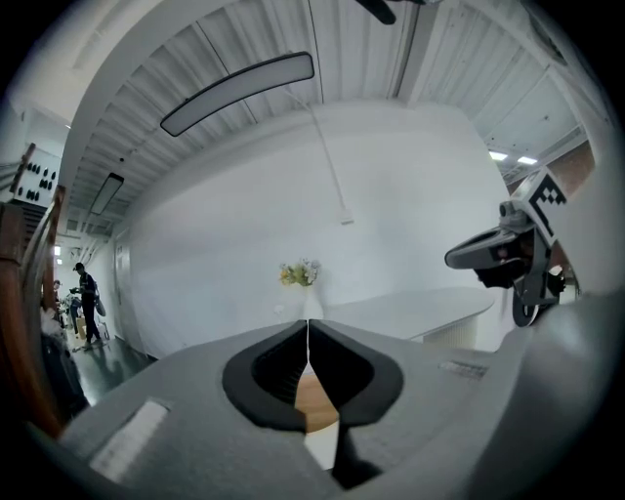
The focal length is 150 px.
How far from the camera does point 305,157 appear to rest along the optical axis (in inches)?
42.83

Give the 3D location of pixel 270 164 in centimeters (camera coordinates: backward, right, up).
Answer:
(-112.4, -33.7, 70.0)

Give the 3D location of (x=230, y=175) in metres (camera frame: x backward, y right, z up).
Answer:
(-1.174, -0.733, 0.662)

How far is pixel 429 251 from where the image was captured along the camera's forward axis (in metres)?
0.880

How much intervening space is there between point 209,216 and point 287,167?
0.815m

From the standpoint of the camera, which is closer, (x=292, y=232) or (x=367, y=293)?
(x=367, y=293)

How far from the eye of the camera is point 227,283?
42.01 inches

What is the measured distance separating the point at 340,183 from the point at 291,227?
0.486m

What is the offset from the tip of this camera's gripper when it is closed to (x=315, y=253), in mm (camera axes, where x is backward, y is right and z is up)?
(-887, 25, 12)

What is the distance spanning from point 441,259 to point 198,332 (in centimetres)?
212.4

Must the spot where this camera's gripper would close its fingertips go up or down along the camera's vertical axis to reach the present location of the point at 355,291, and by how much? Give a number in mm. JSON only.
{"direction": "down", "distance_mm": 239}

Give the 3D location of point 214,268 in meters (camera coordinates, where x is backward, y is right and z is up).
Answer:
(-1.098, -0.808, -0.174)

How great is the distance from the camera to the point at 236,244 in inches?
42.87

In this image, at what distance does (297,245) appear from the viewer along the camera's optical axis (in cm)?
102.0

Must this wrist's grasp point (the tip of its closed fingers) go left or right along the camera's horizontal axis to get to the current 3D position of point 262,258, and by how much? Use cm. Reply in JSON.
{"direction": "left", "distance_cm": 36.6}

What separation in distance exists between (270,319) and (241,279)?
1.212 ft

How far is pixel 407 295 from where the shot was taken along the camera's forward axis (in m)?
0.873

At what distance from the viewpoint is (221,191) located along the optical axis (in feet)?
3.835

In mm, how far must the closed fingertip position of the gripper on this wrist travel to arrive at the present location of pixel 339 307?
880

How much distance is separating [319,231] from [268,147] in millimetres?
919

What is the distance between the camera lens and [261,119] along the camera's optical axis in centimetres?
120.5

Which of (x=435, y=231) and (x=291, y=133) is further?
(x=291, y=133)

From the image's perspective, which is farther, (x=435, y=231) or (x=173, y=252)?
(x=173, y=252)

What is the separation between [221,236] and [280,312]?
0.872 metres

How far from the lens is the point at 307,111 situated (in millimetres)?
1153
